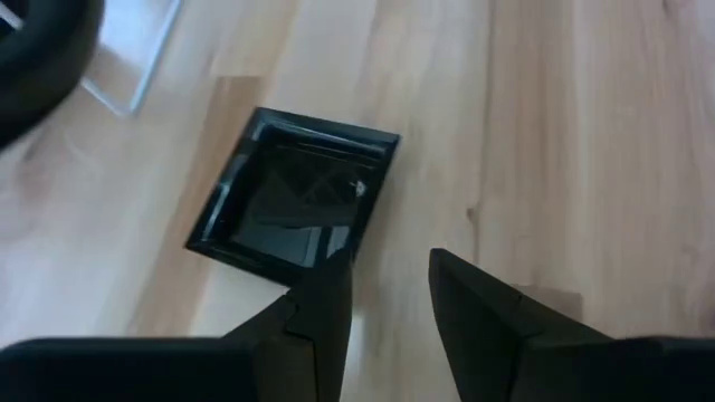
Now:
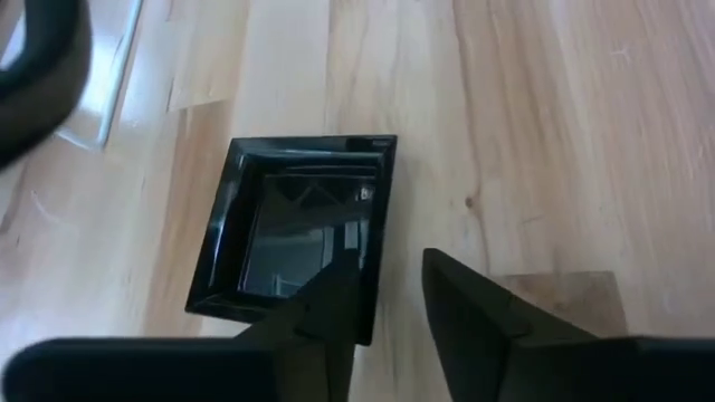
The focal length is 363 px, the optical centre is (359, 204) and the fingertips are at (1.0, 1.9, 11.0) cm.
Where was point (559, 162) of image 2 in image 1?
[555, 192]
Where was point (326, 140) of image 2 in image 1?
[341, 127]
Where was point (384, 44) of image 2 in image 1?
[421, 52]
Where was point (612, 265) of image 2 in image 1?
[582, 288]
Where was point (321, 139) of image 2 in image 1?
[337, 125]
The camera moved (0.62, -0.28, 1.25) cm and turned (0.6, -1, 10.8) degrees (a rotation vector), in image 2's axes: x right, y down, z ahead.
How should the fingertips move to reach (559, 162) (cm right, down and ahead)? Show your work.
Same point in image 1: (555, 192)
Lens distortion: small
Corrected for the turn = (555, 192) rotated by (-0.6, 1, -10.8) degrees = (558, 158)
Parallax in y = 158 - 162 = -4 px, too small to triangulate
Depth by eye ~ 11.2 cm
Right of the camera = (x - centre x) * depth / focal length = (559 - 359) * 11.2 / 363 = 6.2 cm
Down from the camera = (y - centre y) * depth / focal length = (162 - 204) * 11.2 / 363 = -1.3 cm
From the fingertips = (right, down, depth) - fingertips = (6.2, -1.3, 11.2) - (1.0, 1.9, 11.0) = (5.2, -3.2, 0.2) cm
Between the fingers? no
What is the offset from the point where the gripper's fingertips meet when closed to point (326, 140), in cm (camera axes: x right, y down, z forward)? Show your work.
Same point in image 1: (341, 127)
Lens distortion: small
Corrected for the turn = (341, 127) rotated by (-0.6, 1, -10.8) degrees = (334, 135)
Parallax in x = 334 - 326 = 8 px, too small to triangulate
Depth by eye ~ 12.2 cm
Right of the camera = (x - centre x) * depth / focal length = (326 - 359) * 12.2 / 363 = -1.1 cm
Down from the camera = (y - centre y) * depth / focal length = (140 - 204) * 12.2 / 363 = -2.2 cm
From the fingertips = (right, down, depth) - fingertips = (-1.1, -2.2, 12.2) - (1.0, 1.9, 11.0) = (-2.1, -4.1, 1.2) cm
Between the fingers? no
